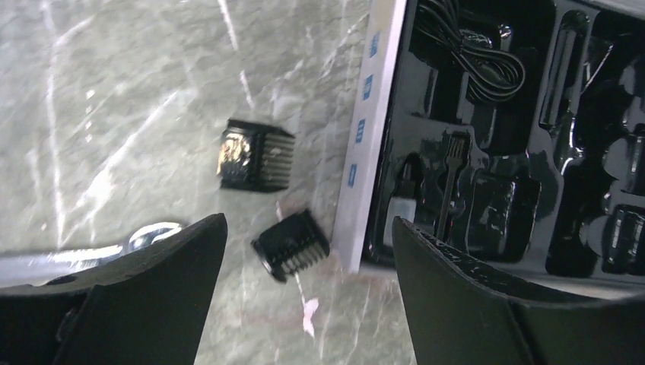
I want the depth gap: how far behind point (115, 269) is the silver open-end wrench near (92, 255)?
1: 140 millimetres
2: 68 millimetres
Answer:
1: 140 millimetres
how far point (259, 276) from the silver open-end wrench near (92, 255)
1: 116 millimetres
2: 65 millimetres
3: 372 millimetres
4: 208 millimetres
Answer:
1: 116 millimetres
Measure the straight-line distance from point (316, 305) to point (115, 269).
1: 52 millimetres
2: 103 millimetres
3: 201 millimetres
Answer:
3: 201 millimetres
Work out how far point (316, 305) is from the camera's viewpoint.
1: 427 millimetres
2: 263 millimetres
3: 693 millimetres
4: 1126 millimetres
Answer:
2: 263 millimetres
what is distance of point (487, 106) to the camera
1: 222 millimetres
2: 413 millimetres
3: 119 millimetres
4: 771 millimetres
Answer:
1: 222 millimetres
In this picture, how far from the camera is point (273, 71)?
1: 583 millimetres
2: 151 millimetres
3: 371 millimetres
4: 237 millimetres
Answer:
4: 237 millimetres
